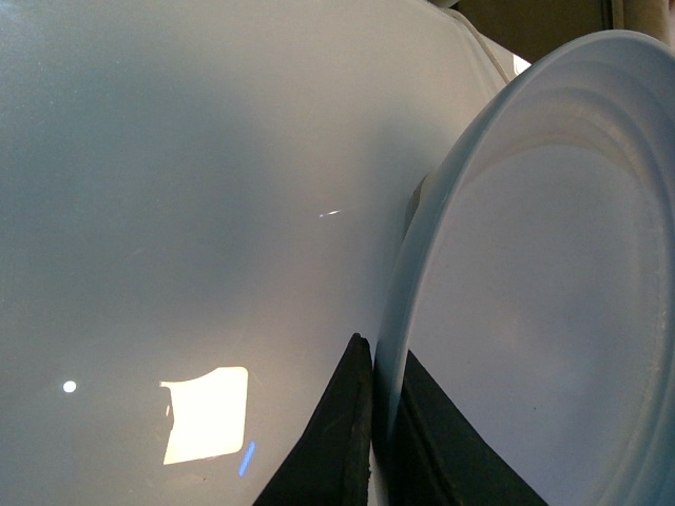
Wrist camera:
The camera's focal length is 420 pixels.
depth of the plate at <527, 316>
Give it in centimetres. I'd say 14.3 cm.
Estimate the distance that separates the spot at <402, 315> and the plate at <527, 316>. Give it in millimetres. That's roughly 80 mm.
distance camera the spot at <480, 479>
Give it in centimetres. 6.1 cm, roughly.
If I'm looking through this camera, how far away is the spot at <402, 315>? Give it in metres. Its depth is about 0.083 m.
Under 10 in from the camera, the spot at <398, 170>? No
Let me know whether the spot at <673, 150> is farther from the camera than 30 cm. No
